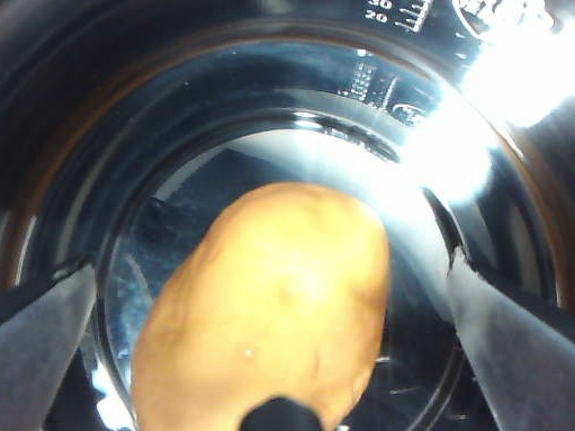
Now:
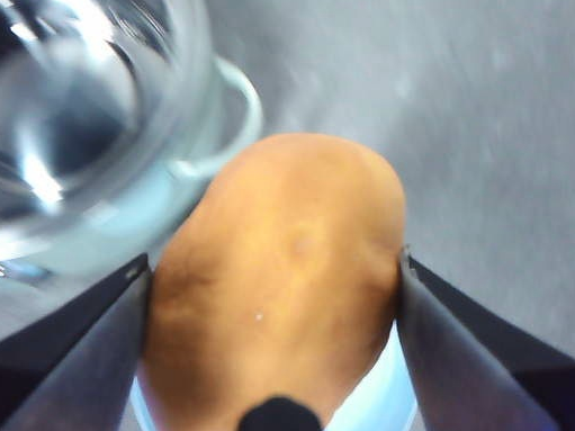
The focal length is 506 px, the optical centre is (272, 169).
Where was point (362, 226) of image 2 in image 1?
moved
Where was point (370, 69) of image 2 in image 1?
out of view
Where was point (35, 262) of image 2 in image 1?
out of view
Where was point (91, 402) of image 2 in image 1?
on the gripper
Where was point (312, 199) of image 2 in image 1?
moved
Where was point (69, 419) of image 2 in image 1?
on the gripper
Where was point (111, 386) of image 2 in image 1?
on the gripper
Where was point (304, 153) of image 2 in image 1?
moved
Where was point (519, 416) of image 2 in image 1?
on the gripper
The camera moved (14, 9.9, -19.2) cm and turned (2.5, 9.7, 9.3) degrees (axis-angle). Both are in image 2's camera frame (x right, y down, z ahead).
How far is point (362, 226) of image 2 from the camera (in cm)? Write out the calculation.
Same point in image 1: it moved, so can't triangulate
Depth by eye ≈ 11.4 cm
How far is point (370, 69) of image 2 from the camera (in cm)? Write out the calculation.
Same point in image 1: out of view, so can't triangulate
Depth by eye ≈ 43.1 cm
